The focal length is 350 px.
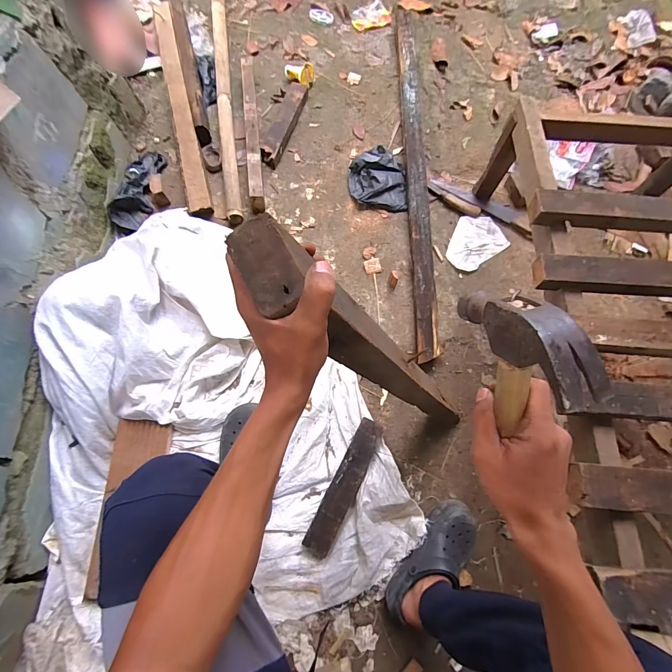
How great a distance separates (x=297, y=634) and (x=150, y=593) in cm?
61.8

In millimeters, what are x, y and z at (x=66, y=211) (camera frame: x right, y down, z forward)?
(-691, -315, 899)

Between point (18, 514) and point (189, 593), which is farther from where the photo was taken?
point (18, 514)

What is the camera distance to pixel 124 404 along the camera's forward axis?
794 millimetres

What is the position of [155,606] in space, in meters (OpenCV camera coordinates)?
(-0.138, 0.207, 0.250)

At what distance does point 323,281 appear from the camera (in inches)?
9.51

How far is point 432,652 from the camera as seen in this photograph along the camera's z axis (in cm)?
71.0

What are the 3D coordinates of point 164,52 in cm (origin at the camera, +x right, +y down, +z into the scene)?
(-61.1, -100.0, 128.4)

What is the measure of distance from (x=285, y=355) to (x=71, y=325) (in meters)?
0.676

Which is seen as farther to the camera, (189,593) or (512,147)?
(512,147)

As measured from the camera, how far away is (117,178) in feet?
3.523

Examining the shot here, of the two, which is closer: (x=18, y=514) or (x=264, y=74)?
(x=18, y=514)

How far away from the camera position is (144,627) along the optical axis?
24.3 cm

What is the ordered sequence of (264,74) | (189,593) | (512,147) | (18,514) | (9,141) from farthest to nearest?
(264,74), (512,147), (9,141), (18,514), (189,593)

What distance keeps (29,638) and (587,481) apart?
1095 millimetres

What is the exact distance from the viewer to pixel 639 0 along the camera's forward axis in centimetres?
150.9

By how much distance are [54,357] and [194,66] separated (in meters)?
1.115

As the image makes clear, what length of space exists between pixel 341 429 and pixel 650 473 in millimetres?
568

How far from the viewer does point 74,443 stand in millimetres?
742

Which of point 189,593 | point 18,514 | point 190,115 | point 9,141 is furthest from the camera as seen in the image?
point 190,115

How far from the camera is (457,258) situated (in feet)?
3.443

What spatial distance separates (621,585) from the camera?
0.478 m

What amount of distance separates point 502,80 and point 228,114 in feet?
3.311
